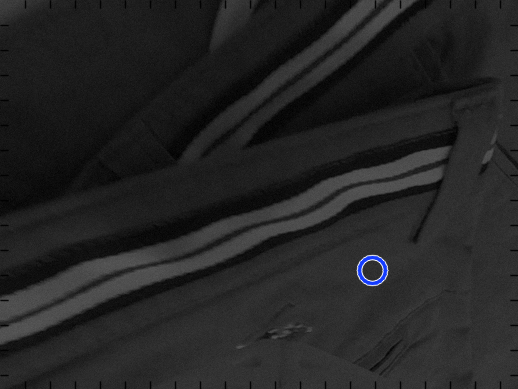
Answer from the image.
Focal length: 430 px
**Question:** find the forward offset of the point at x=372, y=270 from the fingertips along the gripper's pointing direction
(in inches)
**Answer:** 2.8

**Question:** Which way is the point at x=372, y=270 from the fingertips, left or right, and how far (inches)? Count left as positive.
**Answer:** -1.4

